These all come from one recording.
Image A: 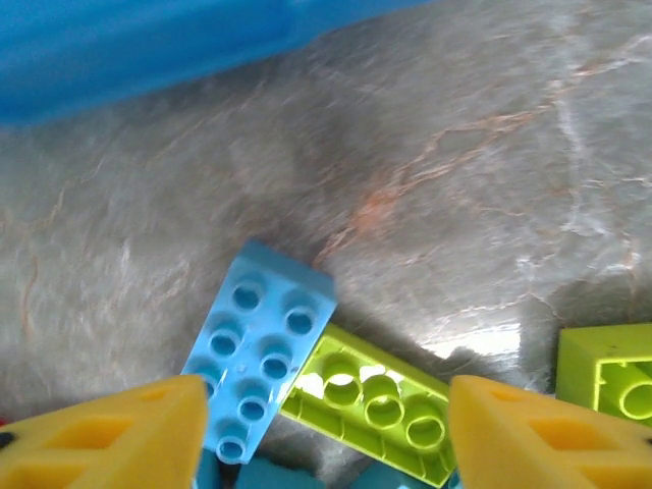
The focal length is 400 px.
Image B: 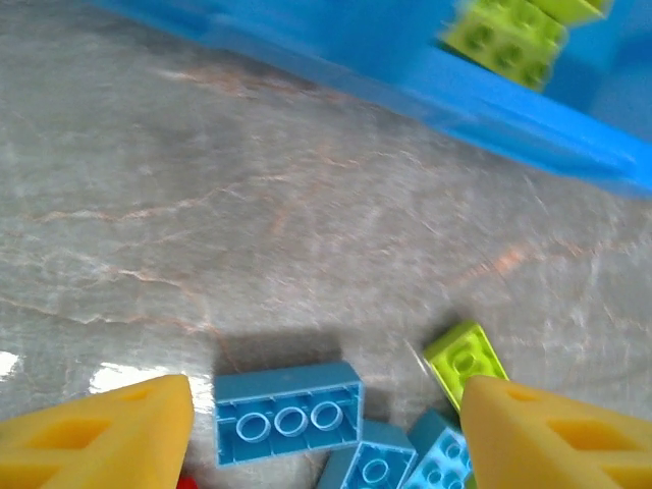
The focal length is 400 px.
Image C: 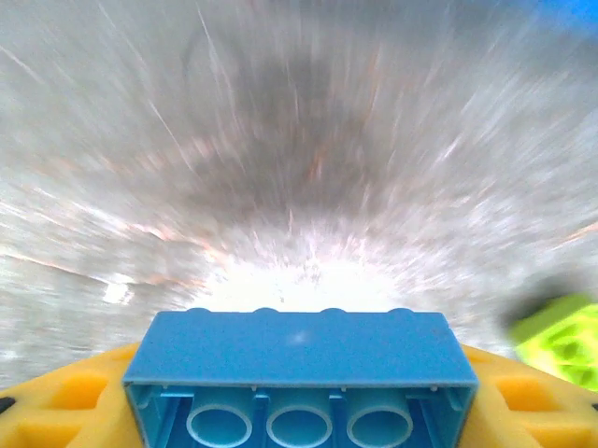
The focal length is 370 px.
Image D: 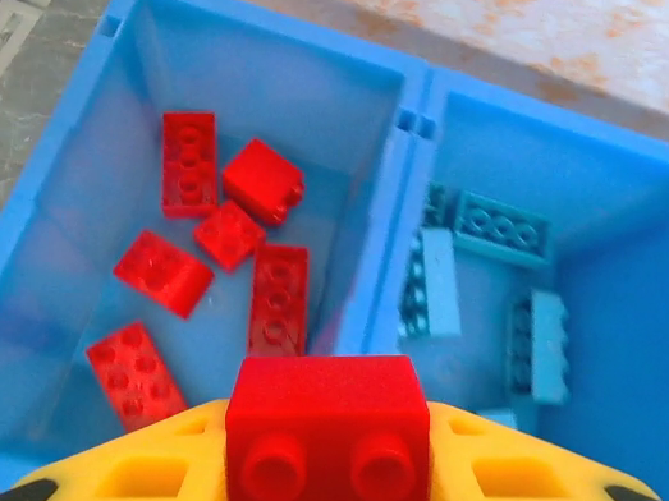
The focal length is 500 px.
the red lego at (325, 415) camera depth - 75 mm
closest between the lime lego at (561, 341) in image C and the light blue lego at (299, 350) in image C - the light blue lego
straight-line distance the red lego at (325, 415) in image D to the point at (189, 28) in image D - 228 mm
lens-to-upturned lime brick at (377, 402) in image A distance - 135 mm
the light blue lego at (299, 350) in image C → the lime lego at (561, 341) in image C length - 123 mm
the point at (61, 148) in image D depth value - 203 mm
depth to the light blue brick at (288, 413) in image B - 174 mm
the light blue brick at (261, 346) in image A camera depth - 117 mm
